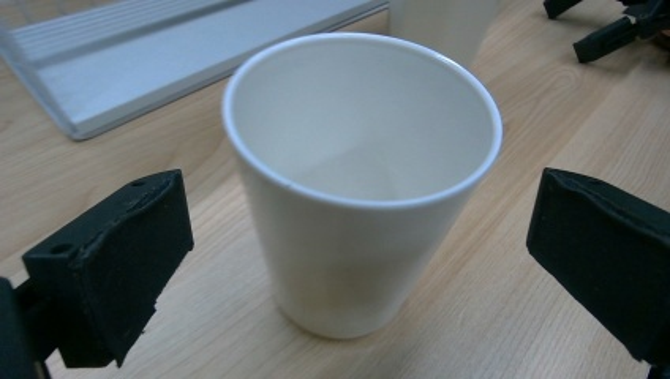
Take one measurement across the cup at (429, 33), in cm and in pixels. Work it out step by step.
Physical span ≈ 6.9 cm
Opposite edges: (391, 33), (485, 33)
Apparent span = 485 − 391 = 94 px
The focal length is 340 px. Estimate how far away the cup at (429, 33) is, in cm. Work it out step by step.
Depth = focal length × physical span ÷ apparent span = 340 × 6.9 ÷ 94 = 25.0 cm
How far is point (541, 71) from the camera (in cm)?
31.4
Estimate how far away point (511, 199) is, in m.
0.210
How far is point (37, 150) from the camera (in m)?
0.215
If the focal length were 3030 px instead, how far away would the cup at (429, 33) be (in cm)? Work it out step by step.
Depth = focal length × physical span ÷ apparent span = 3030 × 6.9 ÷ 94 = 222.4 cm
